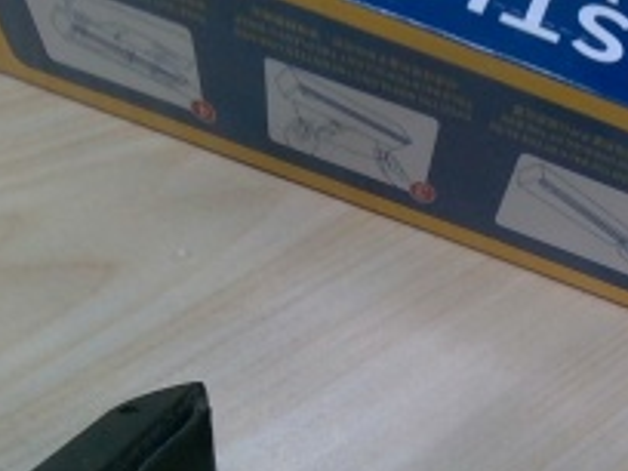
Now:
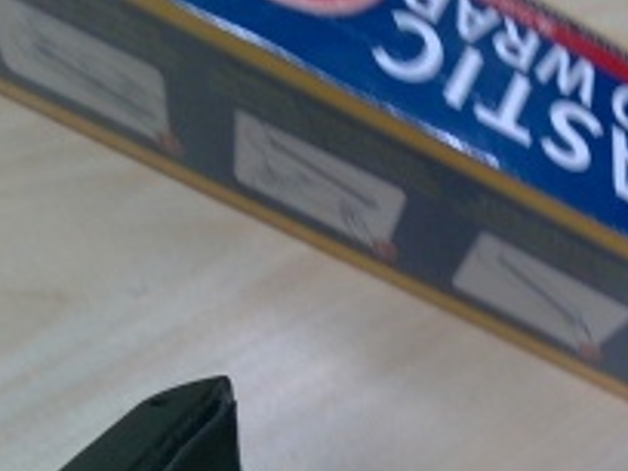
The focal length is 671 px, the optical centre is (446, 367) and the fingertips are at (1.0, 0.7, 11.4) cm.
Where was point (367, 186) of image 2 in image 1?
[399, 120]
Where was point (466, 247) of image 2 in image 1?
[506, 177]
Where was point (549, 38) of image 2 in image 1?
out of view
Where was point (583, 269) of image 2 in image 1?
out of view
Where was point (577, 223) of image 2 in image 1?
[615, 116]
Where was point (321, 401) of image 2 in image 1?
[370, 349]
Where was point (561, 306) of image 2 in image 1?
[611, 226]
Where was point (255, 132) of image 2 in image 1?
[285, 80]
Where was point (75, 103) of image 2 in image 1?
[113, 84]
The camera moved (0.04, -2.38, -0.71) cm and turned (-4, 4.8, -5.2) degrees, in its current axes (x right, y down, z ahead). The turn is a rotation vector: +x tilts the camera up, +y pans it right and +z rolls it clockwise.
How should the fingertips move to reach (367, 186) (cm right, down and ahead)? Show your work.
In image 1: (399, 120)
Lens distortion: small
With the camera's turn undone = (399, 120) rotated by (4, -4.8, 5.2) degrees = (366, 57)
Shift in y = 57 − 186 = -129 px
Pixels from centre = 57 − 367 = -310 px
Depth = (focal length × move down − pixels from centre × move ahead) / shift = (671 × (-2.38) − (-310) × (-0.71)) / (-129) = (-1596.98 − 220.1) / (-129) = -1817.08 / (-129) = 14.1 cm
Right of the camera = (x − centre x) × depth / focal length = (367 − 446) × 14.1 / 671 = -1.7 cm
Down from the camera = (y − centre y) × depth / focal length = (186 − 367) × 14.1 / 671 = -3.8 cm
From the fingertips = (right, down, depth) − fingertips = (-1.7, -3.8, 14.1) − (1.0, 0.7, 11.4) = (-2.7, -4.5, 2.7) cm
Is that point where the fingertips would close? no
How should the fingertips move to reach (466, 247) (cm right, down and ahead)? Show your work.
In image 1: (506, 177)
Lens distortion: small
With the camera's turn undone = (506, 177) rotated by (4, -4.8, 5.2) degrees = (470, 130)
Shift in y = 130 − 247 = -117 px
Pixels from centre = 130 − 367 = -237 px
Depth = (focal length × move down − pixels from centre × move ahead) / shift = (671 × (-2.38) − (-237) × (-0.71)) / (-117) = (-1596.98 − 168.27) / (-117) = -1765.25 / (-117) = 15.1 cm
Right of the camera = (x − centre x) × depth / focal length = (466 − 446) × 15.1 / 671 = 0.5 cm
Down from the camera = (y − centre y) × depth / focal length = (247 − 367) × 15.1 / 671 = -2.7 cm
From the fingertips = (right, down, depth) − fingertips = (0.5, -2.7, 15.1) − (1.0, 0.7, 11.4) = (-0.5, -3.4, 3.7) cm
Is that point where the fingertips would close? no
